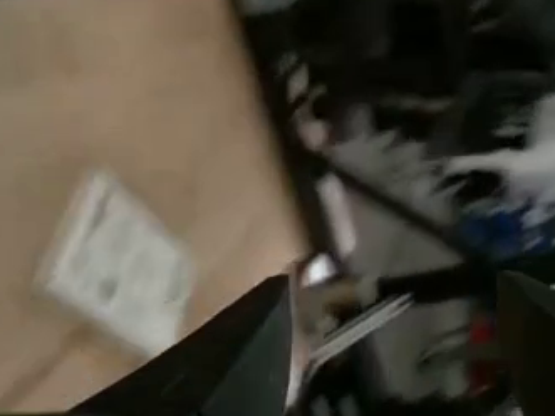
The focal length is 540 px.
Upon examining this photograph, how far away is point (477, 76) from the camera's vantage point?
14.48 inches

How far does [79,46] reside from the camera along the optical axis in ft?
1.278

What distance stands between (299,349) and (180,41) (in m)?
0.358

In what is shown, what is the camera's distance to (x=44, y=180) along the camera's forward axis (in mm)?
342

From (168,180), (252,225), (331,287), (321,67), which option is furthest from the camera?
(331,287)

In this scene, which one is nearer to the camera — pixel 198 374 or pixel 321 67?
pixel 198 374

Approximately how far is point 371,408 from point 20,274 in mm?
616

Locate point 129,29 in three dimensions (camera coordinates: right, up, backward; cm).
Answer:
(-11.6, 14.3, -44.5)

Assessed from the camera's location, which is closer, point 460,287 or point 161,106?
point 161,106

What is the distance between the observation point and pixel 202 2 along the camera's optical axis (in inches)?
22.34

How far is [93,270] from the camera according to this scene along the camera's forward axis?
0.341 metres

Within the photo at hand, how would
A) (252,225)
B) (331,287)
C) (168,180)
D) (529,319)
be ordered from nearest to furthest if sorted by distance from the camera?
(529,319) → (168,180) → (252,225) → (331,287)

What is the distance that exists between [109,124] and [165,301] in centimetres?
13.2

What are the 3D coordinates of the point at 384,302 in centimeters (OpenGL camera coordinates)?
(14.2, -12.5, -70.6)

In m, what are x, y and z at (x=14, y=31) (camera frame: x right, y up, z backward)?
(-0.156, 0.106, -0.341)

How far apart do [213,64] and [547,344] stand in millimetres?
526

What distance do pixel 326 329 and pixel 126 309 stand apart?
358mm

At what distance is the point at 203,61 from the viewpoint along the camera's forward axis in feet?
1.802

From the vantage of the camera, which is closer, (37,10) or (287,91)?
(37,10)

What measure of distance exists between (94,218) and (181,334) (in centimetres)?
12.8

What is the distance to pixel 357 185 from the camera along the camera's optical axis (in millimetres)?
686

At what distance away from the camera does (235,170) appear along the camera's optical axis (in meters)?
0.567

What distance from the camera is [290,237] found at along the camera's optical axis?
665 millimetres
